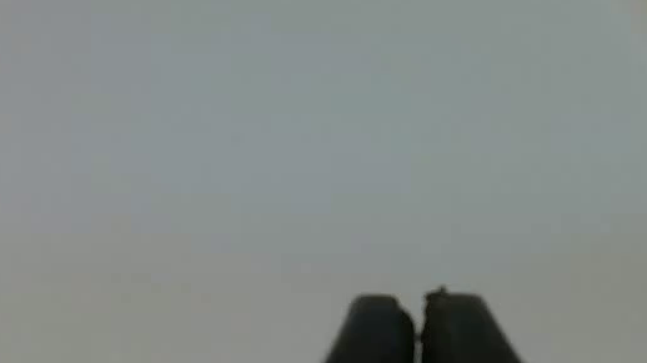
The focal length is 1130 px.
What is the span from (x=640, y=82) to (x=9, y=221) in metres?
0.188

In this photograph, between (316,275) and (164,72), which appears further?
(164,72)

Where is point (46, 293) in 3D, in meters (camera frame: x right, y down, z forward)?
(-0.067, 0.027, 0.284)

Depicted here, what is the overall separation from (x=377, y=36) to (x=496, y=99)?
4.5 centimetres

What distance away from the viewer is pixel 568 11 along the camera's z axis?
0.365 m

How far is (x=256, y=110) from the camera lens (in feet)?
1.083

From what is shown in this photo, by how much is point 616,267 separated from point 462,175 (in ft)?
0.162

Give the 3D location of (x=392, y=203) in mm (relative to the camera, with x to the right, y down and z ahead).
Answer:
(19, 6, 306)

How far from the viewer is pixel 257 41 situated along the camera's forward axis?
35.2 cm

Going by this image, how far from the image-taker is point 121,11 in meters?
0.361

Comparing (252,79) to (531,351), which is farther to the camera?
(252,79)

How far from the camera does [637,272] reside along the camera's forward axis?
290 millimetres

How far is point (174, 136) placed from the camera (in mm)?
323

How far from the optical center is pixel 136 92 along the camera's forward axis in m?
0.335

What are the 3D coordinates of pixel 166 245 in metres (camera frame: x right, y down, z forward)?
(-0.040, 0.016, 0.295)

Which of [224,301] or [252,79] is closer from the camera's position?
[224,301]

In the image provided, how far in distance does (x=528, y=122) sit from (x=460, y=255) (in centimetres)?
5.6

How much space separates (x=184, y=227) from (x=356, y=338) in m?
0.198

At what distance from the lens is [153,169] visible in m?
0.314

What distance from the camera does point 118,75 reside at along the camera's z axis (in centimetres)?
34.0

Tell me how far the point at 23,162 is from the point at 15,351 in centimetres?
6.2
